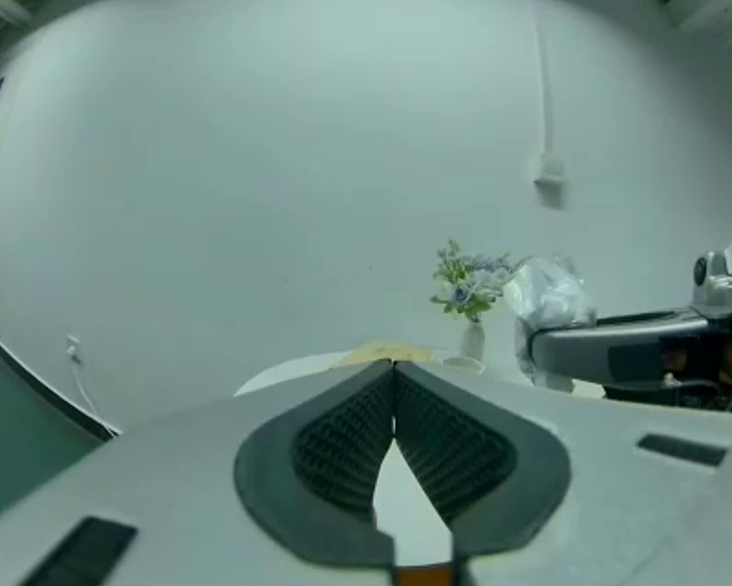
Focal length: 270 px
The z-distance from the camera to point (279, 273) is 80.1 cm.
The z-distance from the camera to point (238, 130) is 73.8 cm.
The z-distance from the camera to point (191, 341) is 85.2 cm.
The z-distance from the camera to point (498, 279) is 55.4 cm.
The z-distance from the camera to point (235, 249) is 79.7 cm.
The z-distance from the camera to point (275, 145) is 74.1 cm.
